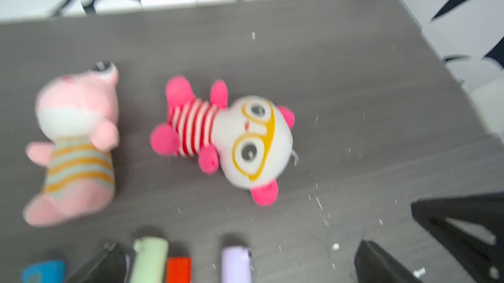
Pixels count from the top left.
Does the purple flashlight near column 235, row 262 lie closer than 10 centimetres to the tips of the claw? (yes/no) no
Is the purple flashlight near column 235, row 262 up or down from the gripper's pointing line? down
